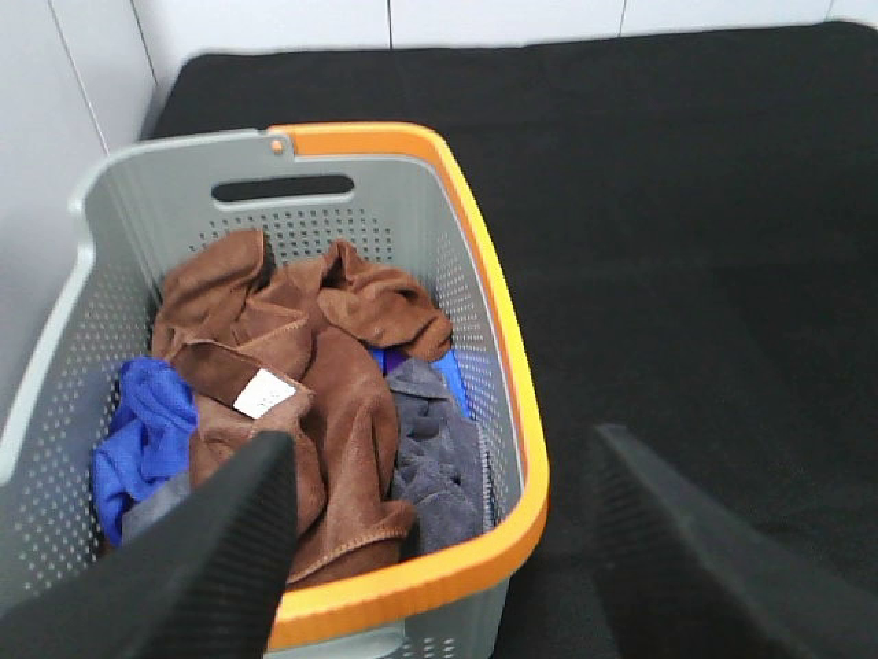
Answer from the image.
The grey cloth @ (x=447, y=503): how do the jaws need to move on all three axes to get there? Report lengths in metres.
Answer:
Right: 0.010 m / down: 0.171 m / forward: 0.216 m
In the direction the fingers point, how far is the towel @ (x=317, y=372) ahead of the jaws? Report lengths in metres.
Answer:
~0.332 m
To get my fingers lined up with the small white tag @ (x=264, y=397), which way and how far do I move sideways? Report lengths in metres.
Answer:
Left: 0.101 m
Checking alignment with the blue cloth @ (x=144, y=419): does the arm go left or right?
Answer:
Left
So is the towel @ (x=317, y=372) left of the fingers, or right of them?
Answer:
Left
